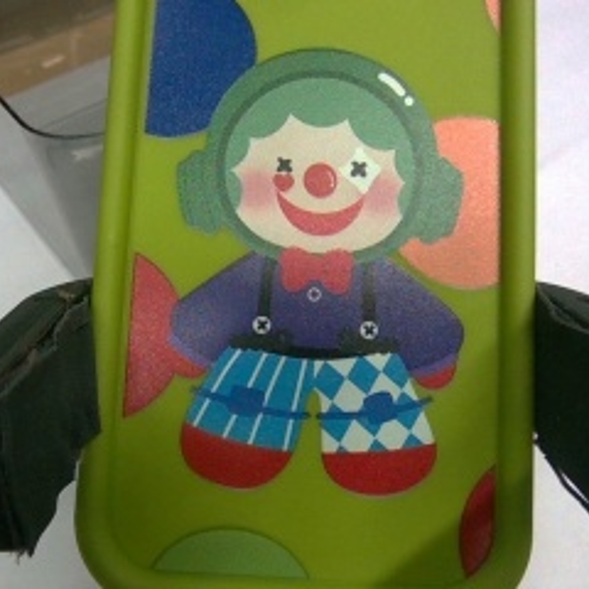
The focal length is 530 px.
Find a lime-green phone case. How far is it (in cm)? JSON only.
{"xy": [307, 460], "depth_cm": 8.4}
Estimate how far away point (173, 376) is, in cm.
8.7
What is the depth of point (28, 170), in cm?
17.7
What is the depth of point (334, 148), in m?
0.087
